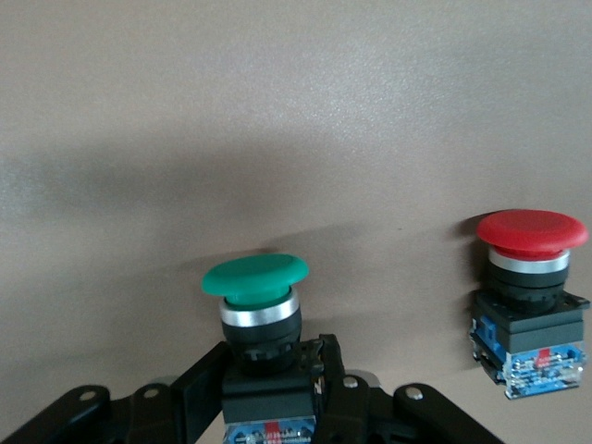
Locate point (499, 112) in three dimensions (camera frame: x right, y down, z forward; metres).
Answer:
(0.085, -0.047, 0.149)

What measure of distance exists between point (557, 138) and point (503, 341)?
0.09 metres

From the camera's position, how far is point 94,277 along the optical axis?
152 millimetres

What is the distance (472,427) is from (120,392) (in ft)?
0.49

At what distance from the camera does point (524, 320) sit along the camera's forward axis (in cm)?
14.3

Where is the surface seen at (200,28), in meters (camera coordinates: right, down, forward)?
(-0.037, -0.073, 0.132)

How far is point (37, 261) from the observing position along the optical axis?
0.488ft

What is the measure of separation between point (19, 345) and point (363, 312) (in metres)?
0.15

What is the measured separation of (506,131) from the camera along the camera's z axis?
15.1 cm

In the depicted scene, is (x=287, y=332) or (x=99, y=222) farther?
(x=99, y=222)

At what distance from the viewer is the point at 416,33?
139 mm

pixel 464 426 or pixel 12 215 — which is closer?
pixel 464 426

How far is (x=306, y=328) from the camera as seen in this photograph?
16.6 cm

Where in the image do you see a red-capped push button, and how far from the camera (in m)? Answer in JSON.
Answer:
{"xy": [529, 296], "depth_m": 0.143}

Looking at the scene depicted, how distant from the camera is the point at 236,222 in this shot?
15.1 cm

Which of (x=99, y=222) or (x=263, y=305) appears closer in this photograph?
(x=263, y=305)

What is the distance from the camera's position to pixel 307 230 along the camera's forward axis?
0.506ft

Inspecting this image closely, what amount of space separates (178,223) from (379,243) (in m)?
0.09
